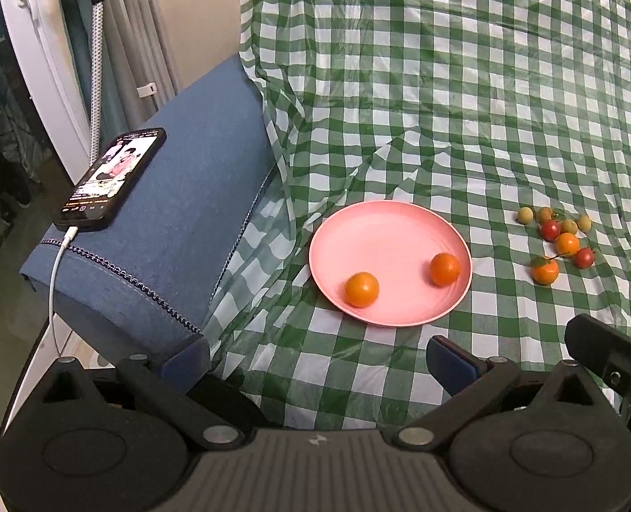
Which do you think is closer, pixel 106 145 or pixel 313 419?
pixel 313 419

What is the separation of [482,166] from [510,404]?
1.811ft

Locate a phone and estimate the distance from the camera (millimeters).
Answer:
[114,178], 284 millimeters

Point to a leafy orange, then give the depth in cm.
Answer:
(545, 271), 35.2 cm

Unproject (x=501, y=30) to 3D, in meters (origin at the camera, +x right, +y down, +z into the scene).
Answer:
(0.384, -0.470, 0.492)

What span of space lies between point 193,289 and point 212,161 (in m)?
0.152

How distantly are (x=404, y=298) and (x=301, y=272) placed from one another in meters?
0.123

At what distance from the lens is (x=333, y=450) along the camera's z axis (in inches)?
2.18

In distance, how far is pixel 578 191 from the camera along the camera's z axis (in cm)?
46.9

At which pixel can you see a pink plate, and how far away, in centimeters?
(387, 227), 44.2 centimeters

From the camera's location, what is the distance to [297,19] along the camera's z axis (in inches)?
21.02

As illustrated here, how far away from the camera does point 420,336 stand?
0.339m

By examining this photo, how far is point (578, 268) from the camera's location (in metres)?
0.373

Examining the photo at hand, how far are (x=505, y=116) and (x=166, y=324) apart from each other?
680 millimetres

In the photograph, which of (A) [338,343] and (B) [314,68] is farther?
(B) [314,68]

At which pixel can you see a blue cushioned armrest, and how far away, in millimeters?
(186, 209), 312 millimeters

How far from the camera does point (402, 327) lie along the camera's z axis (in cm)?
33.2

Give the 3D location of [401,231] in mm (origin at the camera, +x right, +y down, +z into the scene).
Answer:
(115, -33, 436)

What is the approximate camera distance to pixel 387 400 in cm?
30.0

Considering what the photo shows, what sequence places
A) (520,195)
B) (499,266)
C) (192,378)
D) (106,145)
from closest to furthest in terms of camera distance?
(192,378)
(499,266)
(520,195)
(106,145)

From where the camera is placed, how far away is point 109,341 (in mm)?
257
